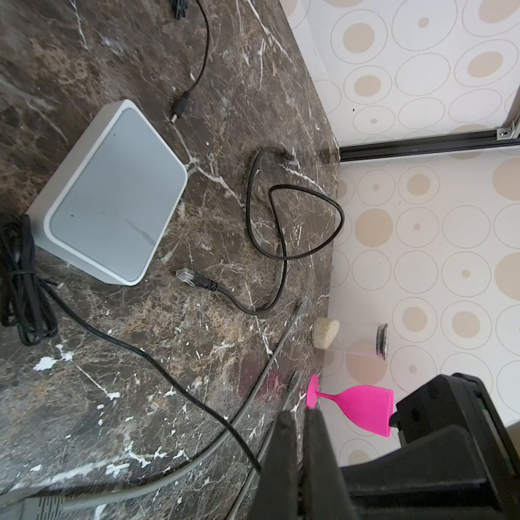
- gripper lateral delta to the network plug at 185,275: 99 millimeters to the left
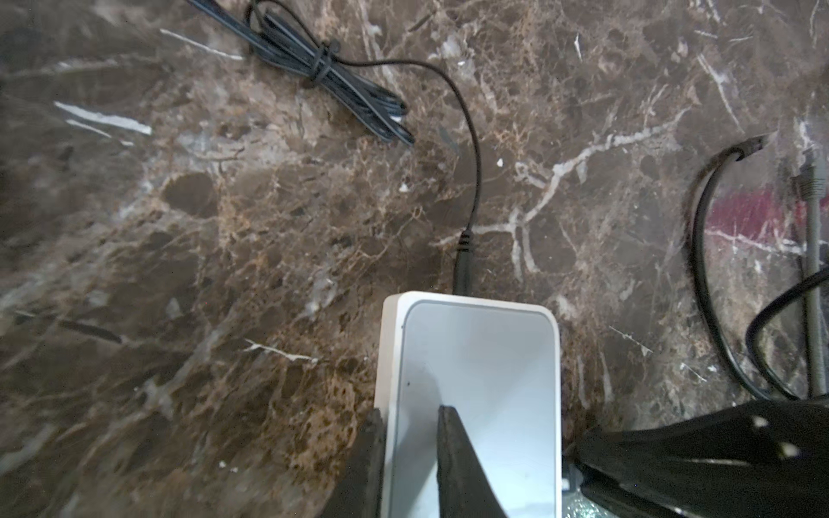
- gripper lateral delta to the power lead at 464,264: 27 millimeters to the right
